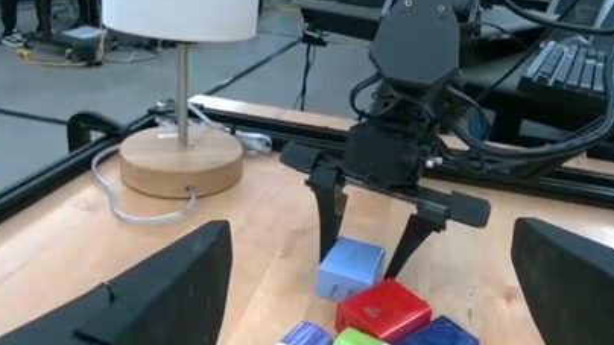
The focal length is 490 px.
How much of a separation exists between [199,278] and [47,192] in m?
0.498

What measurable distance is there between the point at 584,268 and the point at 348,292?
0.322 m

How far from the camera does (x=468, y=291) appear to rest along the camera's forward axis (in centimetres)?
42.7

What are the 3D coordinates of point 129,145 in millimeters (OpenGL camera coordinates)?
(-202, 32, -569)

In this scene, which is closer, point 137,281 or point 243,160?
point 137,281

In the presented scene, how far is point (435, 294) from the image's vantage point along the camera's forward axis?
422mm

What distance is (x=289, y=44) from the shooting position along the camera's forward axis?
5116 mm

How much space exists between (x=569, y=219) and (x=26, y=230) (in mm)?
569

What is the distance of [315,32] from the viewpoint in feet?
3.914

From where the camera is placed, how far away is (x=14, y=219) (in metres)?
0.472

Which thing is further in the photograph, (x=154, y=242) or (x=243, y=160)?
(x=243, y=160)

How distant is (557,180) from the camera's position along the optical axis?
24.34 inches

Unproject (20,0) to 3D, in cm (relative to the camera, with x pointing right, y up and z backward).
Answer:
(-278.3, 167.2, -477.7)

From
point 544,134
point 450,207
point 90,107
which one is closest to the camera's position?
point 450,207

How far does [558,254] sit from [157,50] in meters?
5.042

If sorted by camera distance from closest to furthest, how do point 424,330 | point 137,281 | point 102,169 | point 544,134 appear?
point 137,281
point 424,330
point 102,169
point 544,134

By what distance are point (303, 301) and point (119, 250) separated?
0.564ft

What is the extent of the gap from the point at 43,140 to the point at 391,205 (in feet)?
8.834

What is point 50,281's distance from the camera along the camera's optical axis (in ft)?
1.308

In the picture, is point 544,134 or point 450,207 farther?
point 544,134

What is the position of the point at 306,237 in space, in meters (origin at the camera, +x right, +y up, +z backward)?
(0.000, -0.063, -0.486)

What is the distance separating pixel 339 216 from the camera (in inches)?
16.91

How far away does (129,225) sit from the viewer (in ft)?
1.575
